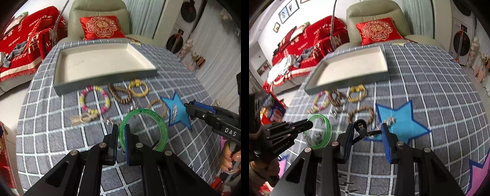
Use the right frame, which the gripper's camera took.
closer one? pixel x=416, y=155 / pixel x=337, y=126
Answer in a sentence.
Of pixel x=416, y=155 and pixel x=337, y=126, the camera is closer to pixel x=416, y=155.
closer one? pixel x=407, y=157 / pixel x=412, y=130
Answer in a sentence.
Of pixel x=407, y=157 and pixel x=412, y=130, the camera is closer to pixel x=407, y=157.
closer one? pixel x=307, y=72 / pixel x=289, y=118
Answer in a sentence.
Of pixel x=307, y=72 and pixel x=289, y=118, the camera is closer to pixel x=289, y=118.
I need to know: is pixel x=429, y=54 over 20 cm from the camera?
Yep.
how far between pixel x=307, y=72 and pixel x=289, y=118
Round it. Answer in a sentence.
The estimated distance from pixel x=289, y=118 to pixel x=307, y=72 is 101 cm.
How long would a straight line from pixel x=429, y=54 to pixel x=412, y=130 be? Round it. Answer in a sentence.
The actual distance between pixel x=429, y=54 and pixel x=412, y=130 is close to 37 cm.
